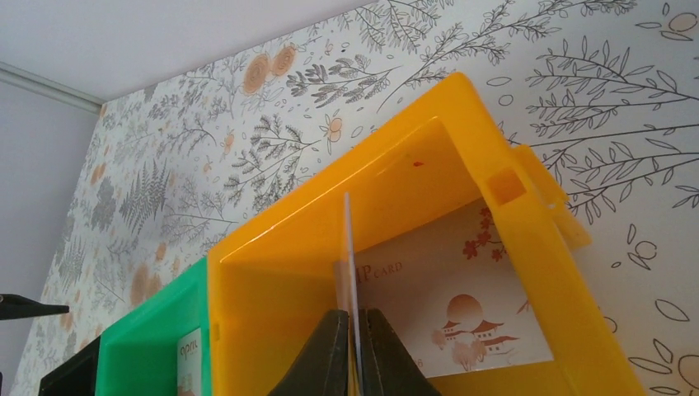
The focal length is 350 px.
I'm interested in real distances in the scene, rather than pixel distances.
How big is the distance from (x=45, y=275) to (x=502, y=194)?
0.941 m

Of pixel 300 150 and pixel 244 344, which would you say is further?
pixel 300 150

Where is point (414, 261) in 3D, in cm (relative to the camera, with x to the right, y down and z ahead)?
(2.7, 2.6, 15.1)

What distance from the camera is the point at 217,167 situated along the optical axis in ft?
1.094

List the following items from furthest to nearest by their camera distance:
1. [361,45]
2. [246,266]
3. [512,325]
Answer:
[361,45], [246,266], [512,325]

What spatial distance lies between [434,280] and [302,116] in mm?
168

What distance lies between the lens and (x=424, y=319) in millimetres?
142

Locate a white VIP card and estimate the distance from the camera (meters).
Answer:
(462, 306), 0.133 meters

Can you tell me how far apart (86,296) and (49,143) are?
1.307ft

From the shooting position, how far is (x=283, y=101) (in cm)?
28.4

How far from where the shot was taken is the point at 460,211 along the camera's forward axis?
0.142 meters

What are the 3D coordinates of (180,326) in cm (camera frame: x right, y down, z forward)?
(-9.5, 7.0, 19.6)

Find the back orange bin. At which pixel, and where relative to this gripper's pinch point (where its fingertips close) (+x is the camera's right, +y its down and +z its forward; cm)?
(281, 273), offset (-3.2, -0.3, 5.9)

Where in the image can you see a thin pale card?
(348, 248)

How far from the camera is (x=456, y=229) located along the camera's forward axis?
0.465 feet

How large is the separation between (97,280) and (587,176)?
58.2cm

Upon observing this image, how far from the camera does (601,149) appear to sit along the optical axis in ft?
0.436

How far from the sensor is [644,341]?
113 millimetres

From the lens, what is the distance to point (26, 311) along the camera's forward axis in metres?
0.280
